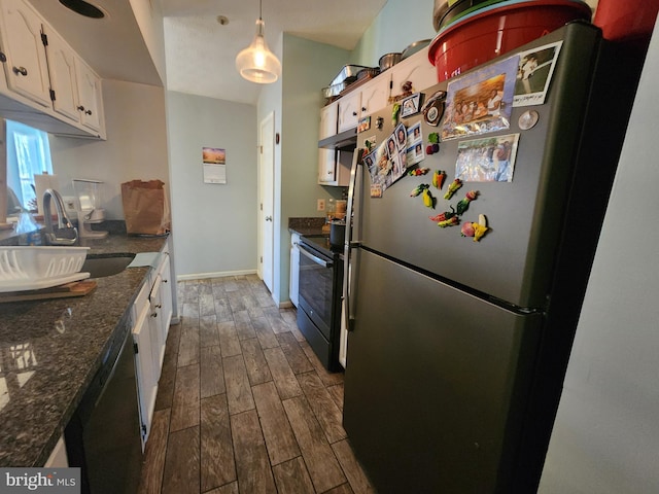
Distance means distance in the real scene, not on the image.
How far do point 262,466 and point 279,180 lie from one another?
7.58 feet

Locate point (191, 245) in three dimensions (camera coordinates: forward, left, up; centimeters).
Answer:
(402, 200, 2)

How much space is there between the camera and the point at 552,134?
58 centimetres

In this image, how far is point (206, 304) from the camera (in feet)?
10.6

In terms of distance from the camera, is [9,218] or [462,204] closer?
[462,204]

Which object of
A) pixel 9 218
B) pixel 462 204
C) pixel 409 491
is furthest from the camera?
pixel 9 218

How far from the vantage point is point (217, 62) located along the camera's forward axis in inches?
115

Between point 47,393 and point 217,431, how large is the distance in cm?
126

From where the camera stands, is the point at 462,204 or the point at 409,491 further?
the point at 409,491

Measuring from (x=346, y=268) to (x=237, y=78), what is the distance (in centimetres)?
305

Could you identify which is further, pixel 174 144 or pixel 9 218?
pixel 174 144

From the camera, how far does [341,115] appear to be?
96.1 inches

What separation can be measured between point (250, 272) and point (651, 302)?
439 cm

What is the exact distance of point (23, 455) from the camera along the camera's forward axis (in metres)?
0.42

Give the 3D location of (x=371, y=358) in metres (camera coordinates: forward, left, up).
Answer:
(1.23, -0.18, -0.49)

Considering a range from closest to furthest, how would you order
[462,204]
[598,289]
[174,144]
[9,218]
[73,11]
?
1. [598,289]
2. [462,204]
3. [73,11]
4. [9,218]
5. [174,144]

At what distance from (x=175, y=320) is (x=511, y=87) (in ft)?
9.91

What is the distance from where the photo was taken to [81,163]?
220cm

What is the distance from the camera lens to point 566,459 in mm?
590

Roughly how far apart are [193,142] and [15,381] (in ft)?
12.5

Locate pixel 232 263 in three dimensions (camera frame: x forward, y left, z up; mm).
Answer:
(4312, 1507, -263)

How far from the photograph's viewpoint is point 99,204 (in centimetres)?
228

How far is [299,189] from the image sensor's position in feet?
9.49
